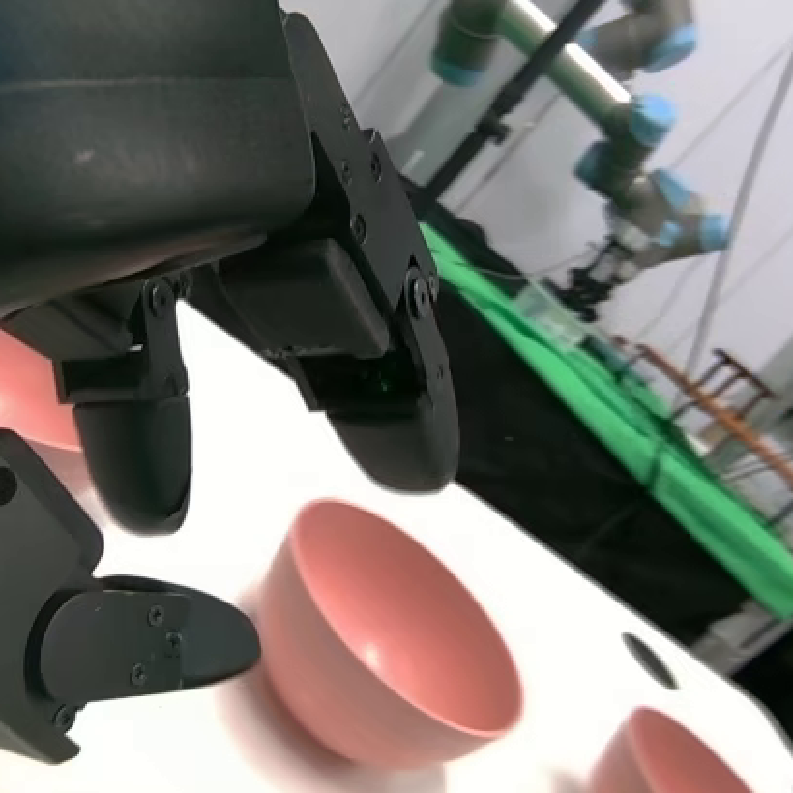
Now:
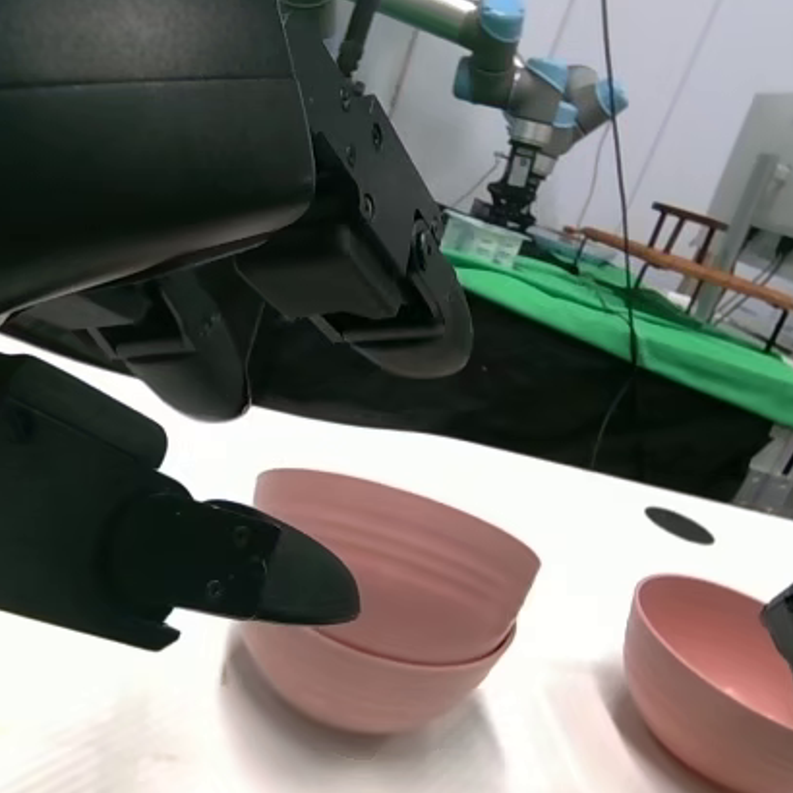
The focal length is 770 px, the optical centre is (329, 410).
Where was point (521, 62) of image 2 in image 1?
[649, 168]
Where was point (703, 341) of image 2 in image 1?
[715, 494]
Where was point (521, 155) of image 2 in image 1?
[612, 254]
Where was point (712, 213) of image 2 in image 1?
[763, 378]
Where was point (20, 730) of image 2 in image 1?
hidden
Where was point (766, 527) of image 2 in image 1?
[728, 694]
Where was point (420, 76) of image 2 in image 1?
[540, 141]
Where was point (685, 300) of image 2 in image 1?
[703, 449]
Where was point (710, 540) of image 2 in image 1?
[674, 687]
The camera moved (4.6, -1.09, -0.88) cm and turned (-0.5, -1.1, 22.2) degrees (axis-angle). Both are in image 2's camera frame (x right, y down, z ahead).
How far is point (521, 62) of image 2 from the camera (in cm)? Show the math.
In image 1: (649, 168)
Lens distortion: small
Without the rotation = (649, 168) rotated by (0.5, 1.1, -22.2) degrees = (549, 52)
Disparity in x = 549 - 521 = 28 px
Pixels from centre = 549 - 329 = 220 px
Depth = (focal length * move right - pixels from centre * move ahead) / disparity = (770 * 4.6 - 220 * (-0.88)) / 28 = (3542 - (-193.6)) / 28 = 3735.6 / 28 = 133.4 cm
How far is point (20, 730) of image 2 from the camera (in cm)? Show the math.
In image 1: hidden, so can't triangulate
Estimated depth ≈ 26.2 cm
